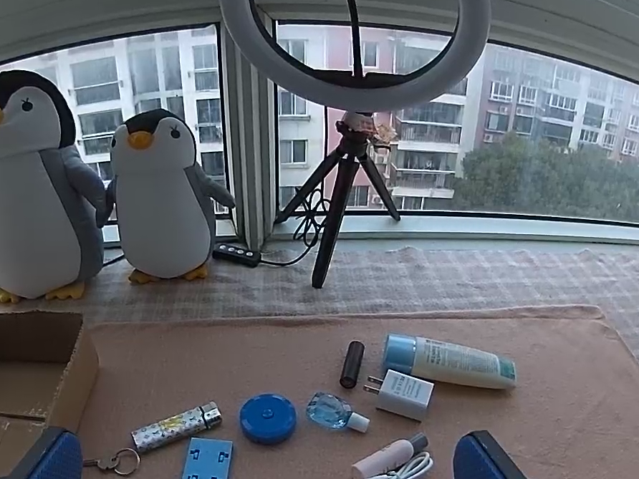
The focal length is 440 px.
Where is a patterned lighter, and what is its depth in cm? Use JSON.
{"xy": [201, 418], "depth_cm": 38.4}
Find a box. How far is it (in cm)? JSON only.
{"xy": [6, 376], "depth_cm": 42.8}
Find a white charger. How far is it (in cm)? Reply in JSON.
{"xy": [405, 395], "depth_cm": 38.0}
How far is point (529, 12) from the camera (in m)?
0.400
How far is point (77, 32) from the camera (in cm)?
44.4
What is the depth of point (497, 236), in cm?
64.4
